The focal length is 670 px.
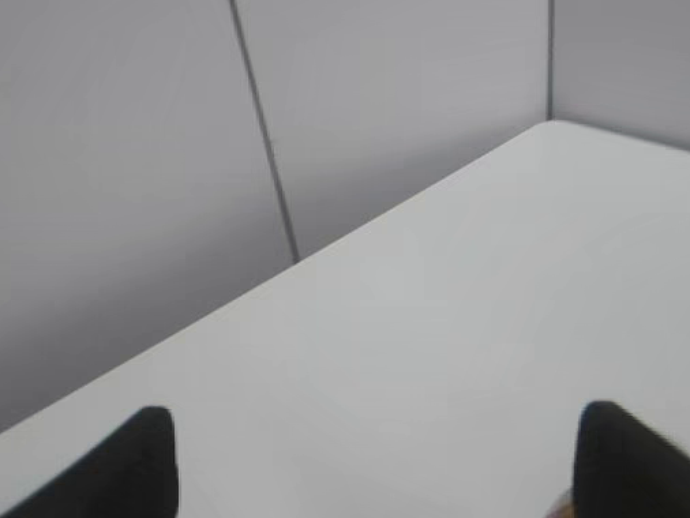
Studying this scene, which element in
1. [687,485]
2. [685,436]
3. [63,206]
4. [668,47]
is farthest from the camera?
[668,47]

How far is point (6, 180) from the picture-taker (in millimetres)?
473

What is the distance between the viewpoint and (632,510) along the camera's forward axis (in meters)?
0.093

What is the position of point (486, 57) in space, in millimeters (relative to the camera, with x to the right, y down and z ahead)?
(148, -211, 700)

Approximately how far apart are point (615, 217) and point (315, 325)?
28.1cm

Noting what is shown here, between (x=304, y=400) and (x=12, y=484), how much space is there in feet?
0.622

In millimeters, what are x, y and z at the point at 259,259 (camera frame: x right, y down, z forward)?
(-80, 1, 628)

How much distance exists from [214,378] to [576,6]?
542 mm

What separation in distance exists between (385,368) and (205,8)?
30.6 cm

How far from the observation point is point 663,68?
0.675 metres

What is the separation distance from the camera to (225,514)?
389mm

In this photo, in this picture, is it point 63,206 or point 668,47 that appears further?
point 668,47

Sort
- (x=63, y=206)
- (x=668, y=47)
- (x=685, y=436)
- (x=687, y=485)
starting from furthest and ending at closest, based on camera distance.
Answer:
(x=668, y=47)
(x=63, y=206)
(x=685, y=436)
(x=687, y=485)

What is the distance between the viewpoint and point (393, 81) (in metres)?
0.658

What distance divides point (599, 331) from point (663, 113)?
13.30 inches

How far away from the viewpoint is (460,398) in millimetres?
434

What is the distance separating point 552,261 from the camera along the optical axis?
54.2 cm

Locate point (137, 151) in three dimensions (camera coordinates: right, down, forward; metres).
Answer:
(-0.161, -0.083, 0.525)

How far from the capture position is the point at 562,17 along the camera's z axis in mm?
732

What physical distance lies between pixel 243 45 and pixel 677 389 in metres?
0.407

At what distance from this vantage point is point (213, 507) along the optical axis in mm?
395

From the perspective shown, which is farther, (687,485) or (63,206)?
(63,206)
